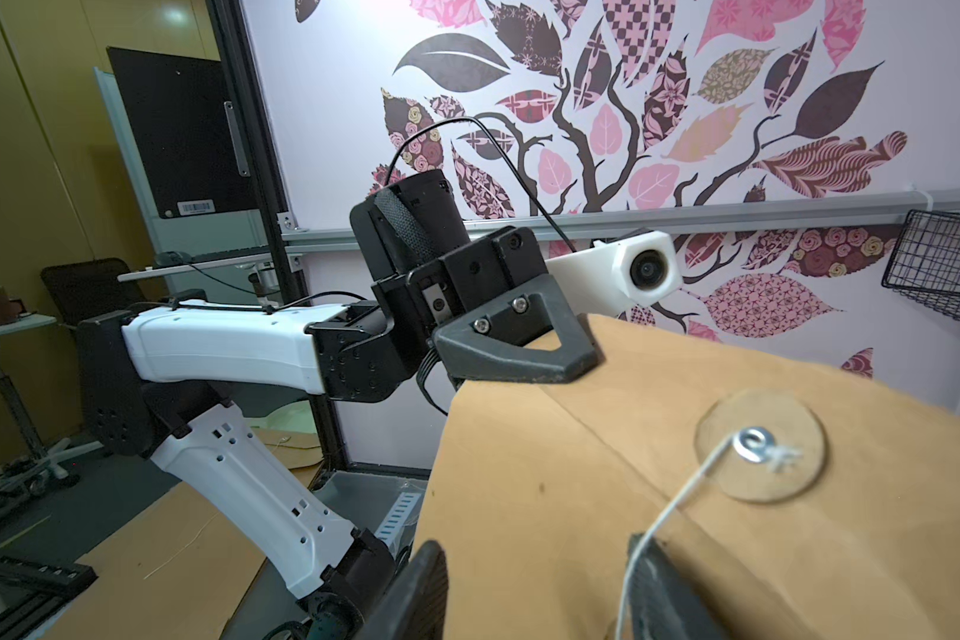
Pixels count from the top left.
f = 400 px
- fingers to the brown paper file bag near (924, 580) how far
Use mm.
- 72 mm
